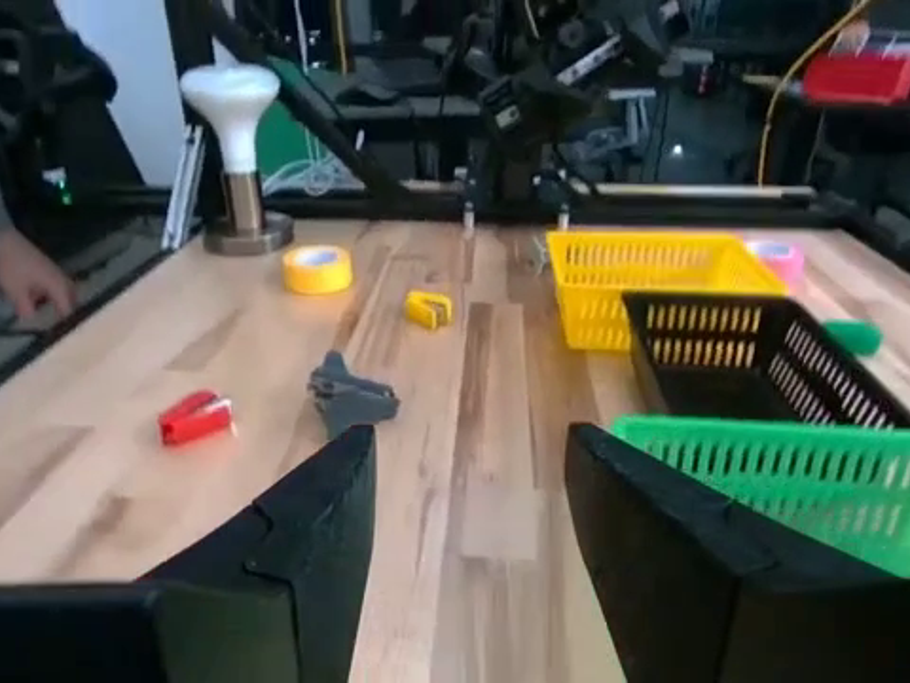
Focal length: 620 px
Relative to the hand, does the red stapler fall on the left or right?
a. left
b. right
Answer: a
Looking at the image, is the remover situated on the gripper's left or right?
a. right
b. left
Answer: b
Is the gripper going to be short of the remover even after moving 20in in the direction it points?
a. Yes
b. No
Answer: b
